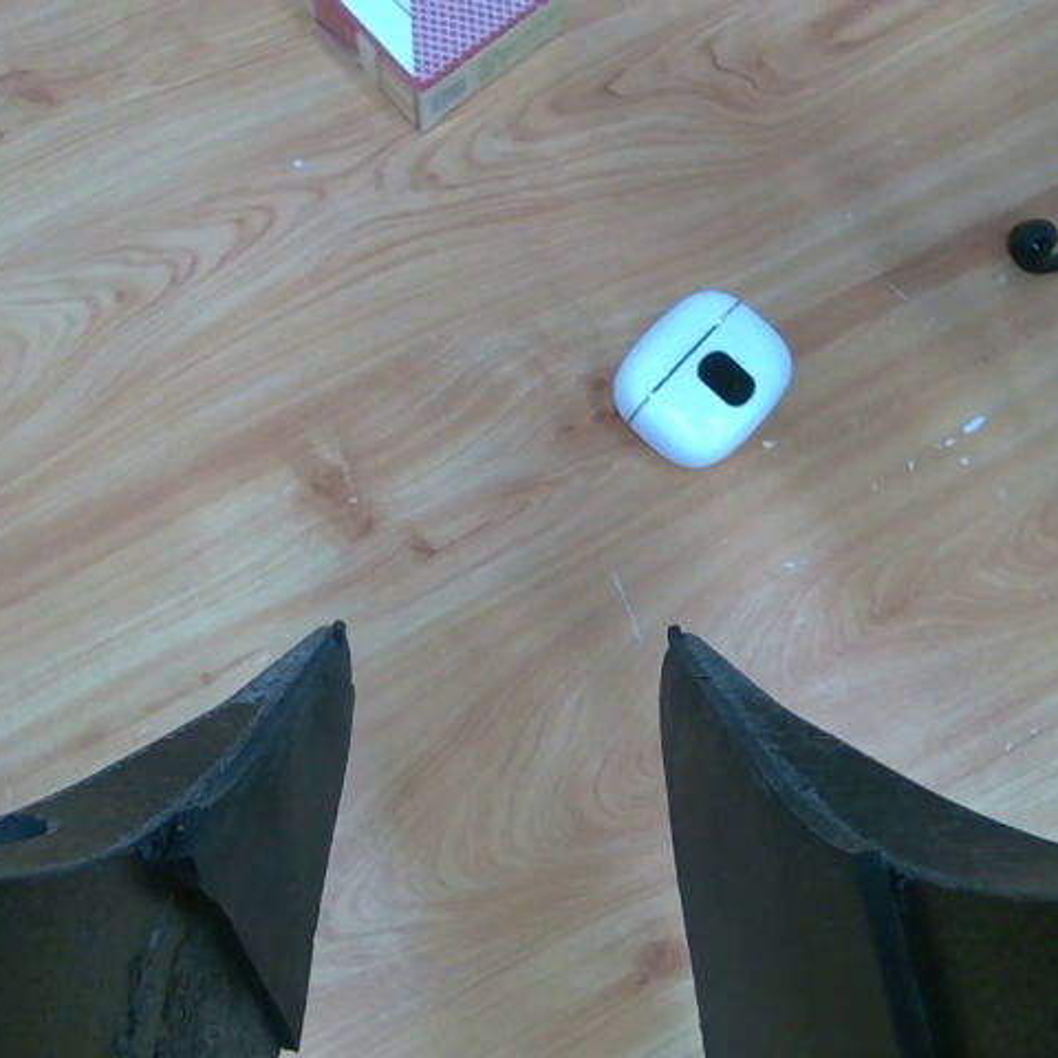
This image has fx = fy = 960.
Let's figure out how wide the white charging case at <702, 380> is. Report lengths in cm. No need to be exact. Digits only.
5
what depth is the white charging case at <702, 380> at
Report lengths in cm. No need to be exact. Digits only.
29
